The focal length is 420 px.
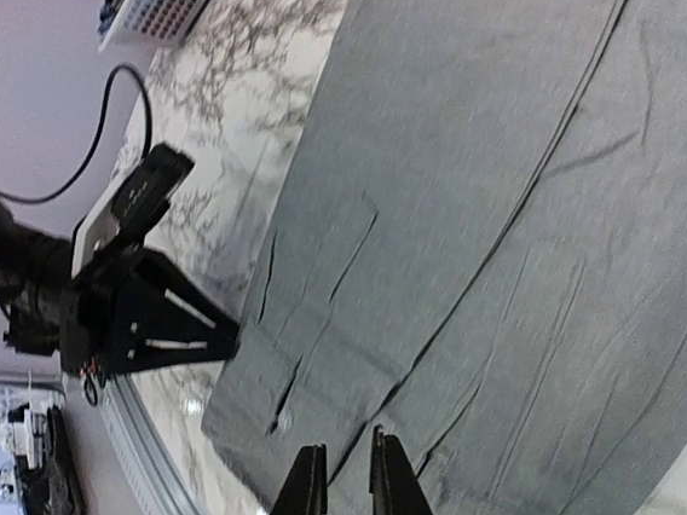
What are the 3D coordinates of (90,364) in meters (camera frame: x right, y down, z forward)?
(-0.150, 0.064, 0.211)

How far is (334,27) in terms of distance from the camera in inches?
10.51

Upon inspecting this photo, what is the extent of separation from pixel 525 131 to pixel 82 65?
728 millimetres

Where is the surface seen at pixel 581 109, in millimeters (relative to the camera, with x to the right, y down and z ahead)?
(96, -59, 141)

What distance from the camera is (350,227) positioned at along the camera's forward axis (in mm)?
226

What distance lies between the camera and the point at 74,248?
0.233 m

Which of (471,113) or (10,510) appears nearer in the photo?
(471,113)

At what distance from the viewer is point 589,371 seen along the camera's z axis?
0.415ft

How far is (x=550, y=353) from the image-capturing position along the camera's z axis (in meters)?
0.138

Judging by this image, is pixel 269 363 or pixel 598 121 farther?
pixel 269 363

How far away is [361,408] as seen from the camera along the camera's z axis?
19.4cm

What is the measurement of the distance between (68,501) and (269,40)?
2.606 feet

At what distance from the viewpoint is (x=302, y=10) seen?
299mm

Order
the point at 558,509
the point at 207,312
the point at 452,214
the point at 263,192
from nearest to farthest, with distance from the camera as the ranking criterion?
the point at 558,509 < the point at 452,214 < the point at 207,312 < the point at 263,192

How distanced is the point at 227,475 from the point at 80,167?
62.3 centimetres

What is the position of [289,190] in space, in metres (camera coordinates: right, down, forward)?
(-0.035, -0.043, 0.266)

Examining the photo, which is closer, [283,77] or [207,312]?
[207,312]

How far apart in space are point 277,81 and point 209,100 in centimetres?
11.8

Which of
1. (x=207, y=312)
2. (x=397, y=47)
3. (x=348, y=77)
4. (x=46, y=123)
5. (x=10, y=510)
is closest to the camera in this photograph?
(x=397, y=47)

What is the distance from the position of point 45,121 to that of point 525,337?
0.762 meters

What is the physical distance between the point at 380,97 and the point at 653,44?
0.483 ft

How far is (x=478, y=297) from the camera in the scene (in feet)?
0.538

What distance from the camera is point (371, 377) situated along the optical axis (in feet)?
0.638
